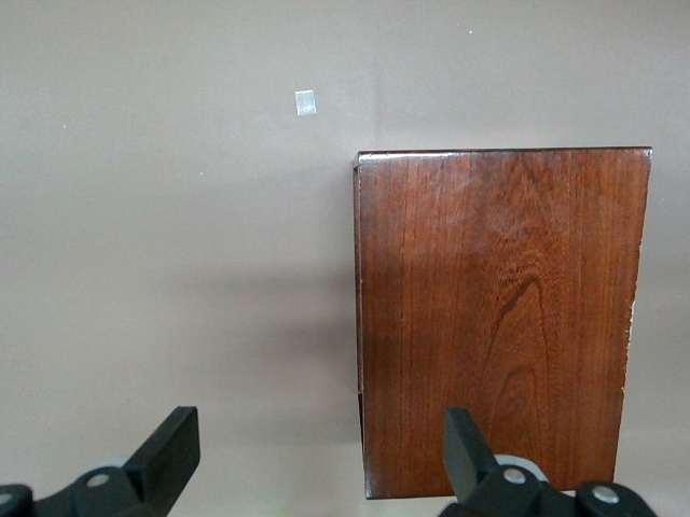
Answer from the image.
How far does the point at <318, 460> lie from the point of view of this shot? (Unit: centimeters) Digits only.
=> 64.1
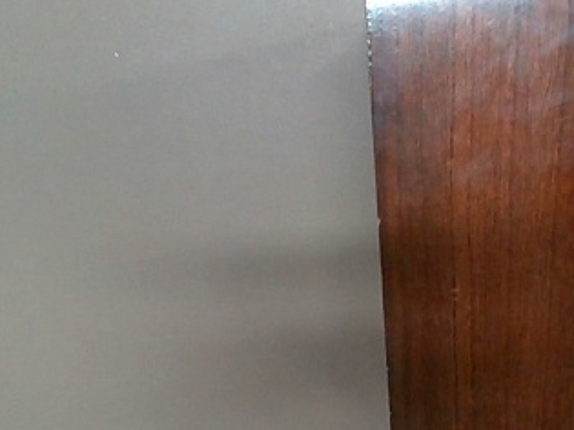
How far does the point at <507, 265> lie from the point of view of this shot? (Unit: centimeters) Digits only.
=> 34.7
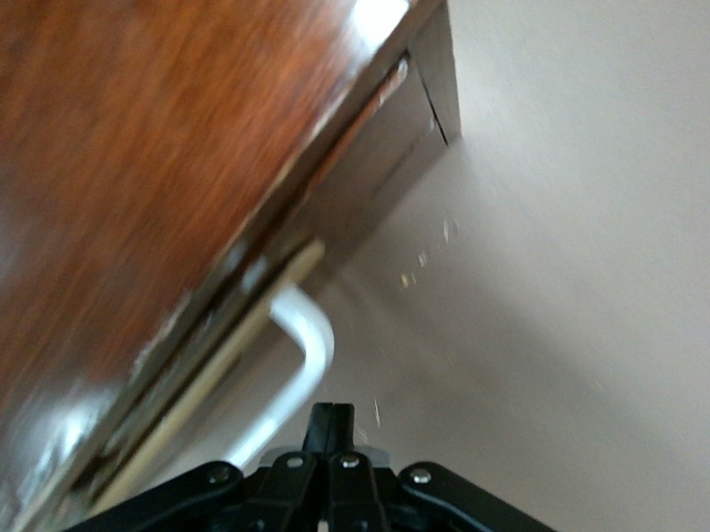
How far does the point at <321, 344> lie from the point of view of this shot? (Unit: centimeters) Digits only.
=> 15.1
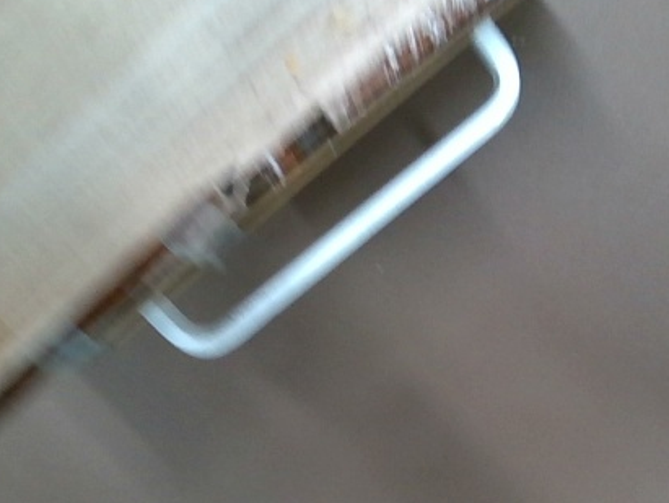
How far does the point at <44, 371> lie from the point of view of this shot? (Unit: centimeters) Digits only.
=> 21.6
